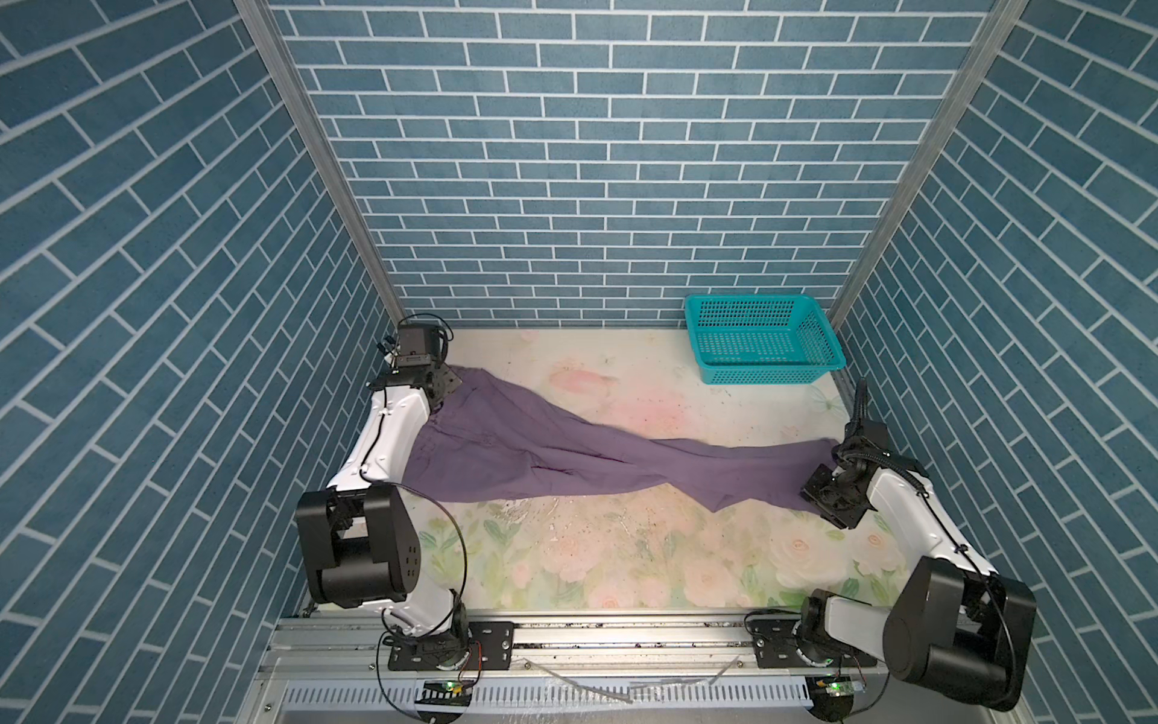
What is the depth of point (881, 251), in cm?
105.0
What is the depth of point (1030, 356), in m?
0.69
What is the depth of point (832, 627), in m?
0.64
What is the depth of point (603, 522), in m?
0.89
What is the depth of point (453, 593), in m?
0.67
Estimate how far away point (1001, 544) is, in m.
0.74
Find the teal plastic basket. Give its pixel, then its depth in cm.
(748, 338), 121.7 cm
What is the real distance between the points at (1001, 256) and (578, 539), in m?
0.89
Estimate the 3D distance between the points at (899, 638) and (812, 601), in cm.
25.7
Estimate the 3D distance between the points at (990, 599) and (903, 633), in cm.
9.1
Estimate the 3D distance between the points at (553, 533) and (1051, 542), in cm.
79.5
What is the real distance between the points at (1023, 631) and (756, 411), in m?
0.71
